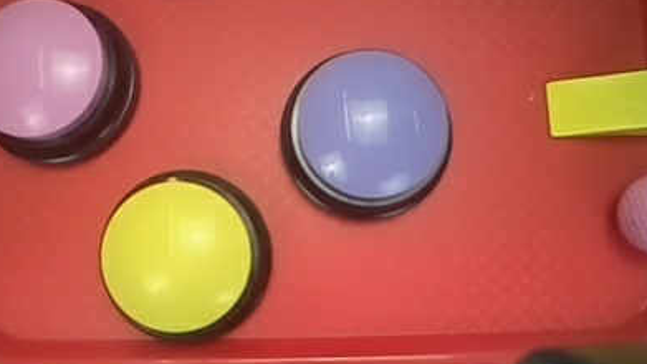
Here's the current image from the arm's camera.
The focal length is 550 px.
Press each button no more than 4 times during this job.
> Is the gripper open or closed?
It can't be told from this photo, as the gripper's jaws aren't clearly in view.
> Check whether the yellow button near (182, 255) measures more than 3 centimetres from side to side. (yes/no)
Yes.
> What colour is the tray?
The tray is red.
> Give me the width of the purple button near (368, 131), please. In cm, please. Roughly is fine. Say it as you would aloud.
Eight centimetres.
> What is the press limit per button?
4 times
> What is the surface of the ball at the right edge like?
Its surface is covered in small dimples.
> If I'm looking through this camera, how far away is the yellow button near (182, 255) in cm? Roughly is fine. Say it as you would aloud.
Twenty-five centimetres.
